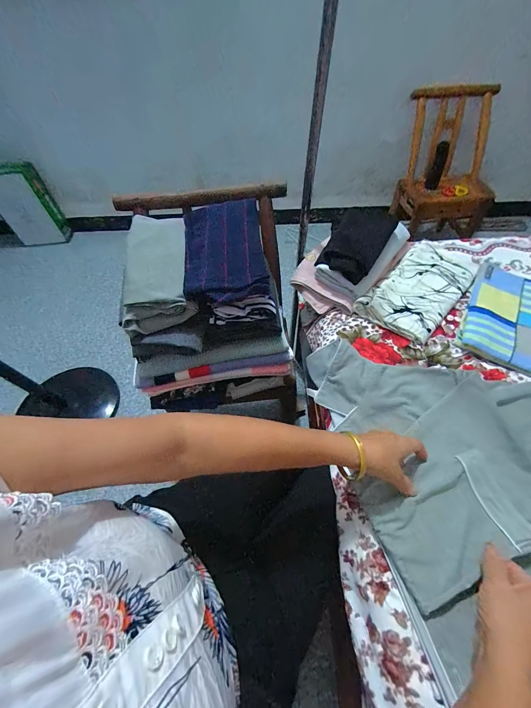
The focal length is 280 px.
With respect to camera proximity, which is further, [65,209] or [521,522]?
[65,209]

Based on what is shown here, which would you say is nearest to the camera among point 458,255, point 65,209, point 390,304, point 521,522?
point 521,522

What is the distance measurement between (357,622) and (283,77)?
914 millimetres

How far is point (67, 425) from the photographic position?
0.744 ft

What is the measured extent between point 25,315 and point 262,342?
1.30 meters

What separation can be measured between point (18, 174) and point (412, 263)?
1.61m

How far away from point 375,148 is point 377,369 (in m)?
1.54

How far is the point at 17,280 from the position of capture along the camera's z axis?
1387 mm

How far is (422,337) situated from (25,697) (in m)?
0.61

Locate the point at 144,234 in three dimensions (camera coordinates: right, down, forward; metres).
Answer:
(-0.243, -0.241, 0.557)

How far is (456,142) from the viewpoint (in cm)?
119.2

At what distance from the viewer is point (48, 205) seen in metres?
1.44

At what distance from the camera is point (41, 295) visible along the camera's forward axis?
1.35m

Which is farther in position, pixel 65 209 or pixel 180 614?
pixel 65 209

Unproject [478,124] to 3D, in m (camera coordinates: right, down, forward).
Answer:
(0.911, -0.981, 1.183)

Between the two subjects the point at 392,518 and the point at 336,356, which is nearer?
the point at 392,518

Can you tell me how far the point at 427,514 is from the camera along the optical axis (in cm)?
36.2

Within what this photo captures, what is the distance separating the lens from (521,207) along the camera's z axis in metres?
1.51

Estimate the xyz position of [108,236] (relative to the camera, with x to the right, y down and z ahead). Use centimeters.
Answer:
(-87.3, -65.0, 153.2)

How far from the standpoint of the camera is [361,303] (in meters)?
0.57

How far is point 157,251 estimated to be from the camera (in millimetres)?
530

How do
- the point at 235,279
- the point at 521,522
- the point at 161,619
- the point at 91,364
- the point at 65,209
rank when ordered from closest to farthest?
the point at 161,619 < the point at 521,522 < the point at 235,279 < the point at 91,364 < the point at 65,209

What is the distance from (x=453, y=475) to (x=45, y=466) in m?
0.47
